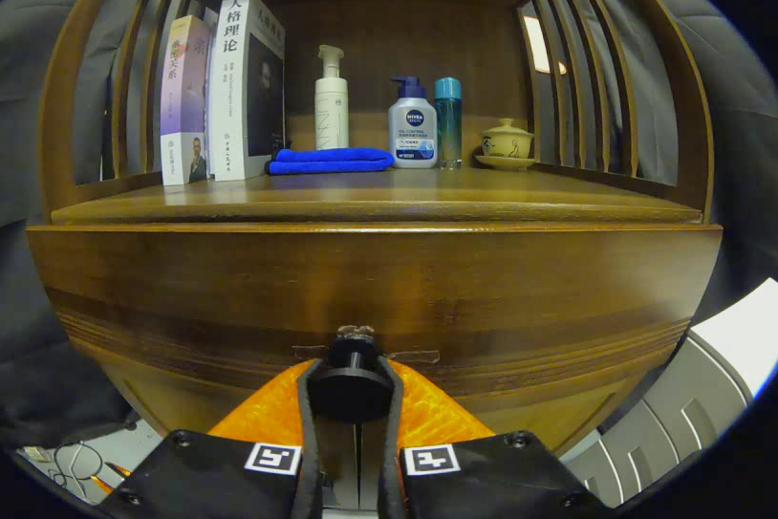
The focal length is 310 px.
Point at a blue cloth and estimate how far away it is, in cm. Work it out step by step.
Location: (361, 159)
Edges: (271, 162), (392, 159)
Span in the image = √((392 - 271)² + (162 - 159)²) = 121 px
True span ≈ 13.0 cm
Depth = focal length · true span / span in the image = 310 · 13.0 / 121 = 33.3 cm
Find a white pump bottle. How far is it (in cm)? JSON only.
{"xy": [332, 85], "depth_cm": 34.7}
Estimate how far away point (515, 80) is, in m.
0.41
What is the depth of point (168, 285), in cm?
15.8
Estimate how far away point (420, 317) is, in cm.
15.4
